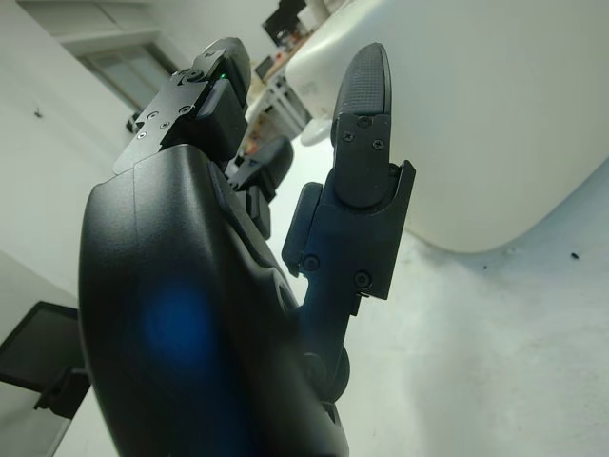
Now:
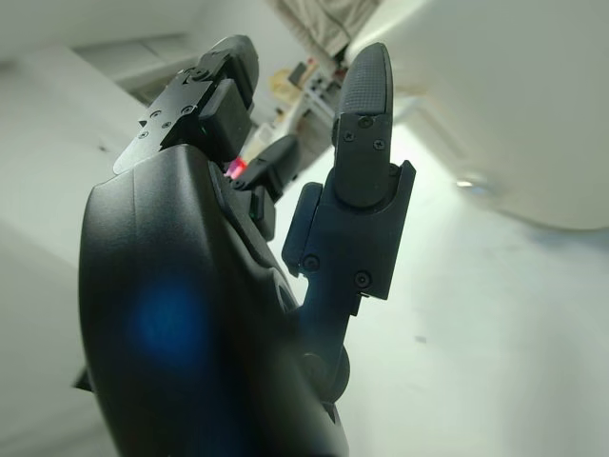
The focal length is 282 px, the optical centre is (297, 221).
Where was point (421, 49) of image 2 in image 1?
[330, 81]
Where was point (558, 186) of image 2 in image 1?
[438, 213]
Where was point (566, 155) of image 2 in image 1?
[444, 188]
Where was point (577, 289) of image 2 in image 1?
[449, 302]
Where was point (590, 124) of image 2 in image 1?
[464, 164]
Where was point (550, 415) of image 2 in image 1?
[414, 409]
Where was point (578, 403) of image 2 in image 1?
[436, 400]
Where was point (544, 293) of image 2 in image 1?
[425, 303]
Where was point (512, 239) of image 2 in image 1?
[410, 253]
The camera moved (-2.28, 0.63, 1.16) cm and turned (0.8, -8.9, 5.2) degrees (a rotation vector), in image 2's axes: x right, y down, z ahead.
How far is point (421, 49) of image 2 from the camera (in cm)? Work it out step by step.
Same point in image 1: (330, 81)
Lens distortion: small
Without the rotation = (330, 81) rotated by (-0.8, 8.9, -5.2) degrees = (362, 78)
Shift in x = 362 - 421 = -59 px
Pixels from centre = 362 - 297 = 65 px
Depth = (focal length · move right - pixels from centre · move ahead) / shift = (282 · (-2.28) - 65 · 1.16) / (-59) = (-642.96 - 75.4) / (-59) = -718.36 / (-59) = 12.2 cm
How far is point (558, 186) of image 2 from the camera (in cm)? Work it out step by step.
Same point in image 1: (438, 213)
Lens distortion: small
Without the rotation = (438, 213) rotated by (-0.8, 8.9, -5.2) degrees = (496, 200)
Shift in x = 496 - 558 = -62 px
Pixels from centre = 496 - 297 = 199 px
Depth = (focal length · move right - pixels from centre · move ahead) / shift = (282 · (-2.28) - 199 · 1.16) / (-62) = (-642.96 - 230.84) / (-62) = -873.8 / (-62) = 14.1 cm
